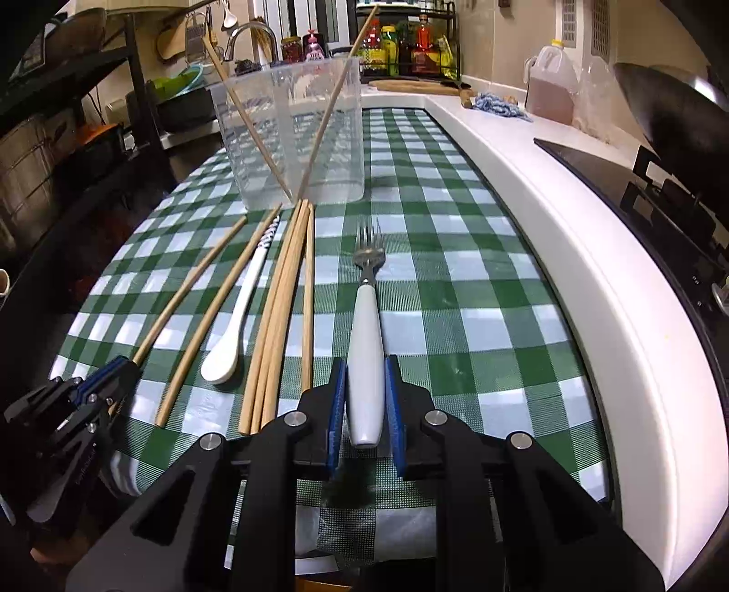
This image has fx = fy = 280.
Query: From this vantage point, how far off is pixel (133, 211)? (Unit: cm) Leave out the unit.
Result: 68.5
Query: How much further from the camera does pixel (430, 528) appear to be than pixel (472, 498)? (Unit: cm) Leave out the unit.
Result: 4.8
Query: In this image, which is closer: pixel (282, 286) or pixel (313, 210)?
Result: pixel (282, 286)
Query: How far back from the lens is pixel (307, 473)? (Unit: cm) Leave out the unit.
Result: 6.6
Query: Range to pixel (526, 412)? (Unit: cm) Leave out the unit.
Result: 13.1
